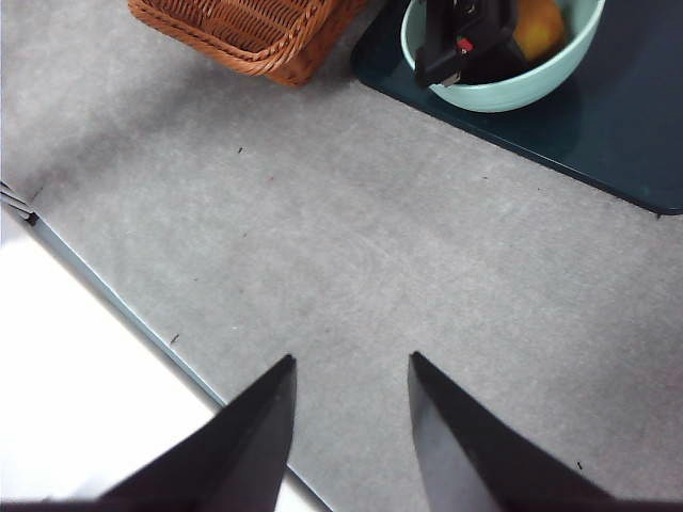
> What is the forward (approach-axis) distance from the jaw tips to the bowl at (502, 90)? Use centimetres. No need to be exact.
18cm.
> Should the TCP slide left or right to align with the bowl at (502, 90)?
Right.
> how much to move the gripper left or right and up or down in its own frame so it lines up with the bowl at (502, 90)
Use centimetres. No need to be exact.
Right: 8cm, then up: 6cm.
